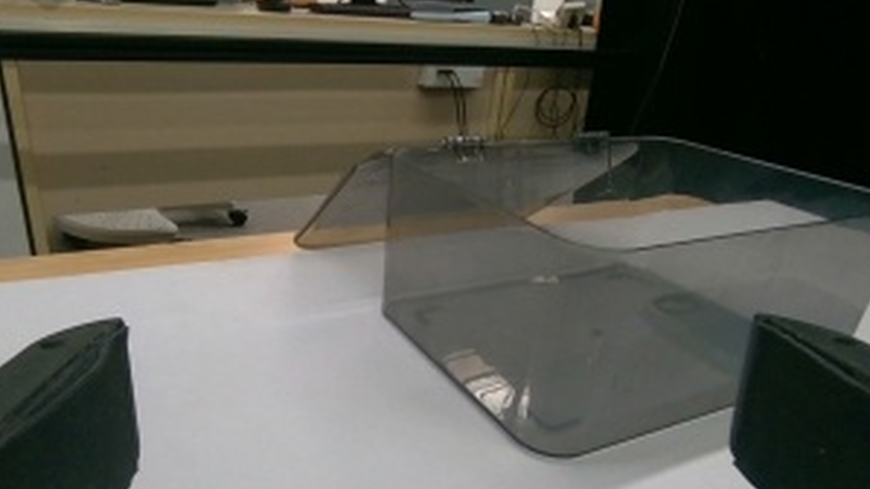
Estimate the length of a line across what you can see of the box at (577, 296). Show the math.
True size ≈ 25.4 cm
Edges: (385, 296), (868, 296)
Apparent size = 868 - 385 = 483 px
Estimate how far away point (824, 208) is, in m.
0.350
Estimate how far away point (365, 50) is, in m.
1.157
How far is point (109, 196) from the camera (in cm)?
138.8
